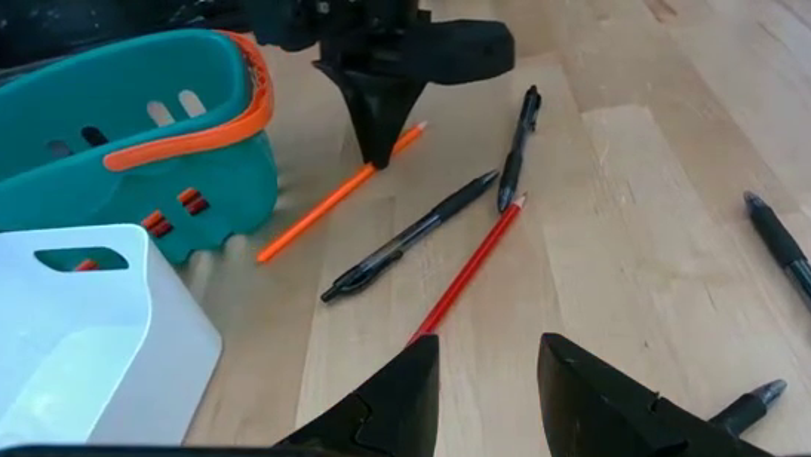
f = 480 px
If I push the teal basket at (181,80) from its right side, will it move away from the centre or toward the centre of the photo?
away from the centre
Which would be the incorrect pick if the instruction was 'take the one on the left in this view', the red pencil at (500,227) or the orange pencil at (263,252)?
the red pencil
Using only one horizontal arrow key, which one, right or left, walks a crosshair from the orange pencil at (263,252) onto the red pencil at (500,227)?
right
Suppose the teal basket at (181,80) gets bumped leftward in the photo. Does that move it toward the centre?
no
